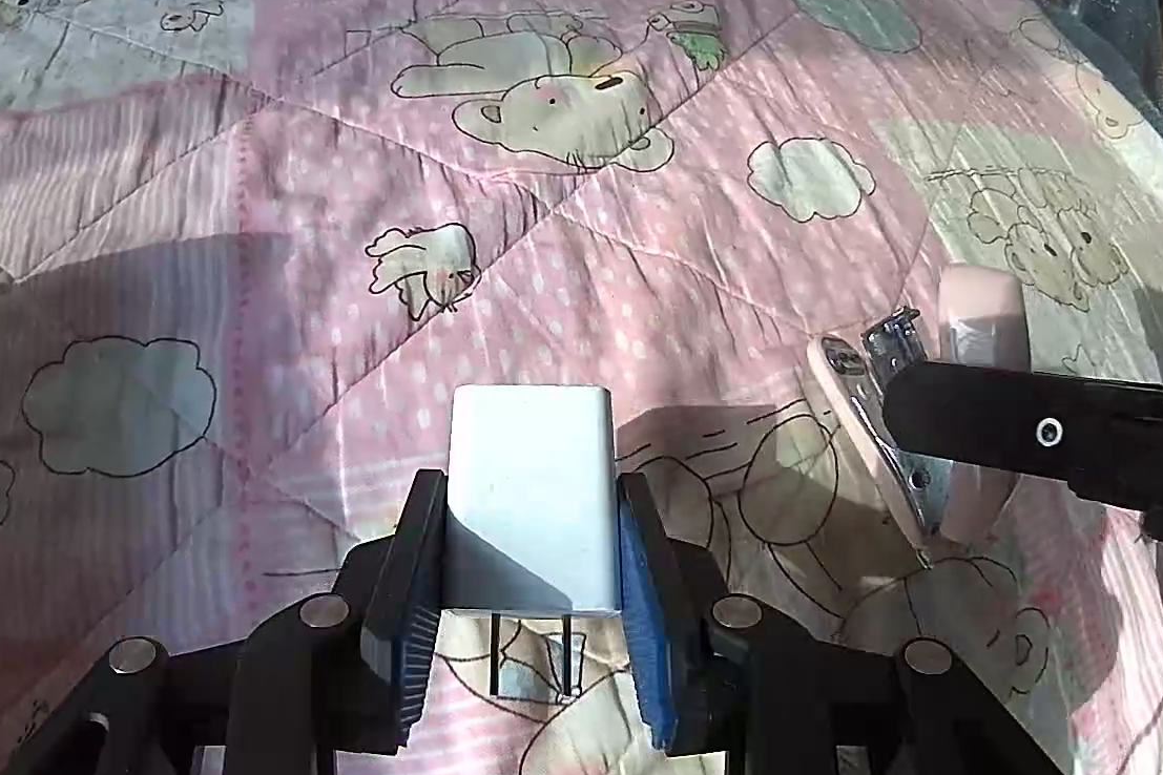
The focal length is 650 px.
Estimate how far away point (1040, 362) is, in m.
0.211
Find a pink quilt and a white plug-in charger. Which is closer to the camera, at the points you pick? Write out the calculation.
Pink quilt: pixel (193, 176), depth ≈ 20.5 cm
White plug-in charger: pixel (532, 456), depth ≈ 11.3 cm
Compare the depths: 11.3 < 20.5
Closer to the camera: white plug-in charger
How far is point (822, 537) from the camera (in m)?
0.163
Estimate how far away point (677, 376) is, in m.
0.186
